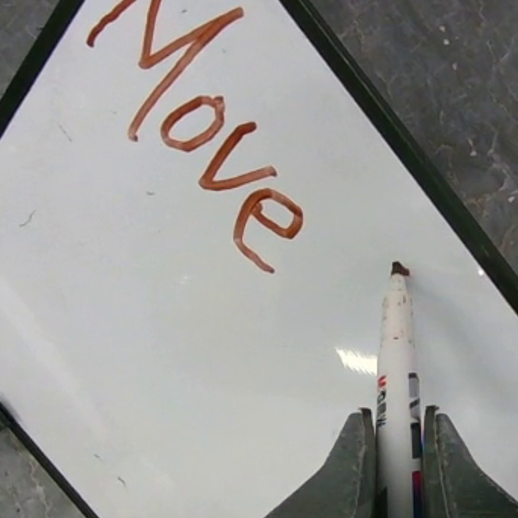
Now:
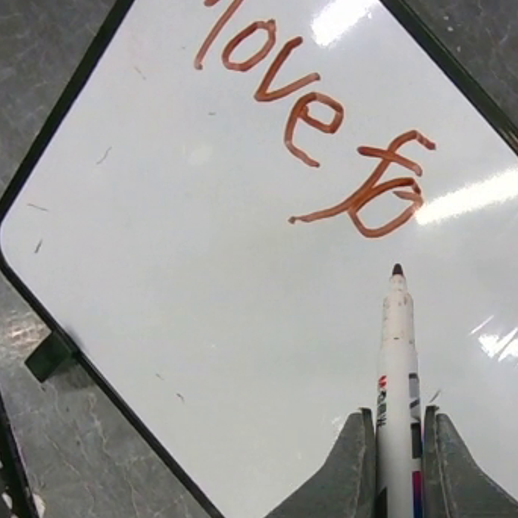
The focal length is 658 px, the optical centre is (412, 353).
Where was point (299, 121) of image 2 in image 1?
[251, 219]
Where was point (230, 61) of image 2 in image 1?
[171, 137]
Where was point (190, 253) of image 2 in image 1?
[130, 341]
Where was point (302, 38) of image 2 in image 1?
[255, 124]
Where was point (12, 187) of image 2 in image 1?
out of view
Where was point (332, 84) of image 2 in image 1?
[287, 182]
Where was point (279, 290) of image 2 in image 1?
[229, 393]
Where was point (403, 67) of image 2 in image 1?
[373, 174]
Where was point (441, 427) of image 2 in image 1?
on the gripper
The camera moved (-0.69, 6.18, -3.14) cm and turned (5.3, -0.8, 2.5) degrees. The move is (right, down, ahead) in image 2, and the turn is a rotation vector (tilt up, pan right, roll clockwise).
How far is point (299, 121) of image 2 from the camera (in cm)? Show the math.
Same point in image 1: (251, 219)
Lens distortion: small
Without the rotation = (251, 219) rotated by (-5.3, 0.8, -2.5) degrees = (259, 288)
Disparity in y = 288 - 121 = 167 px
Pixels from centre = 288 - 353 = -65 px
Depth = (focal length * move down - pixels from centre * move ahead) / disparity = (658 * 6.18 - (-65) * (-3.14)) / 167 = (4066.44 - 204.1) / 167 = 3862.34 / 167 = 23.1 cm
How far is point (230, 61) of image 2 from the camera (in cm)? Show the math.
Same point in image 1: (171, 137)
Lens distortion: small
Without the rotation = (171, 137) rotated by (-5.3, 0.8, -2.5) degrees = (180, 214)
Disparity in y = 214 - 61 = 153 px
Pixels from centre = 214 - 353 = -139 px
Depth = (focal length * move down - pixels from centre * move ahead) / disparity = (658 * 6.18 - (-139) * (-3.14)) / 153 = (4066.44 - 436.46) / 153 = 3629.98 / 153 = 23.7 cm
